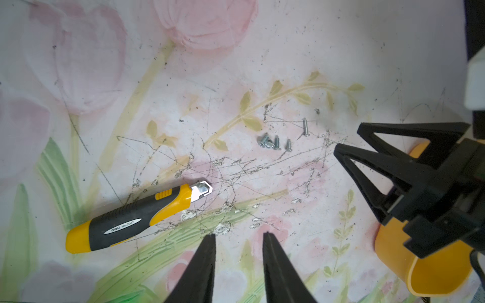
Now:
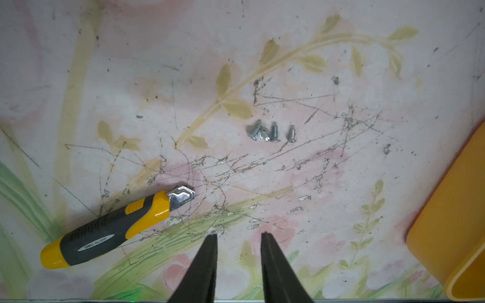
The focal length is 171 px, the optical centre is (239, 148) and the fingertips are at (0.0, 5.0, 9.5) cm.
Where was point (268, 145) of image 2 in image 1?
[271, 153]
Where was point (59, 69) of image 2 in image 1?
[133, 79]
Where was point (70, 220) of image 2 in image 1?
[97, 207]
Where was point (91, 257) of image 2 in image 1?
[112, 243]
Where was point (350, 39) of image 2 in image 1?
[325, 87]
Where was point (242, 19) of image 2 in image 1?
[260, 66]
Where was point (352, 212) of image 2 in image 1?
[332, 217]
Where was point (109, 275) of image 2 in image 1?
[114, 273]
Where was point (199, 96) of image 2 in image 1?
[227, 111]
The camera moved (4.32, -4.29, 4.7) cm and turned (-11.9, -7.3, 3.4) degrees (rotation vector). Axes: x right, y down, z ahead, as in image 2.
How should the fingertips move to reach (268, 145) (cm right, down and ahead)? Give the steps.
Match in image 1: (271, 153)
Lens distortion: small
Without the rotation = (271, 153) rotated by (11.9, 7.3, -3.4) degrees = (294, 114)
Shift in y = 114 − 145 = -31 px
Pixels from centre = 114 − 148 = -34 px
Depth = (focal length × move down − pixels from centre × move ahead) / shift = (171 × (-4.29) − (-34) × 4.7) / (-31) = (-733.59 − (-159.8)) / (-31) = -573.79 / (-31) = 18.5 cm
Right of the camera = (x − centre x) × depth / focal length = (268 − 239) × 18.5 / 171 = 3.1 cm
Down from the camera = (y − centre y) × depth / focal length = (145 − 148) × 18.5 / 171 = -0.3 cm
From the fingertips = (right, down, depth) − fingertips = (3.1, -0.3, 18.5) − (0.0, 5.0, 9.5) = (3.1, -5.3, 9.0) cm
Is that point where the fingertips would close? no
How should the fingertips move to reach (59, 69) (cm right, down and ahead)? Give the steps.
Match in image 1: (133, 79)
Lens distortion: small
Without the rotation = (133, 79) rotated by (11.9, 7.3, -3.4) degrees = (147, 47)
Shift in x = 147 − 59 = 88 px
Pixels from centre = 147 − 239 = -92 px
Depth = (focal length × move right − pixels from centre × move ahead) / shift = (171 × 4.32 − (-92) × 4.7) / 88 = (738.72 − (-432.4)) / 88 = 1171.12 / 88 = 13.3 cm
Right of the camera ≈ -14.1 cm
Down from the camera ≈ -5.8 cm
From the fingertips = (right, down, depth) − fingertips = (-14.1, -5.8, 13.3) − (0.0, 5.0, 9.5) = (-14.1, -10.8, 3.8) cm
Is that point where the fingertips would close? no
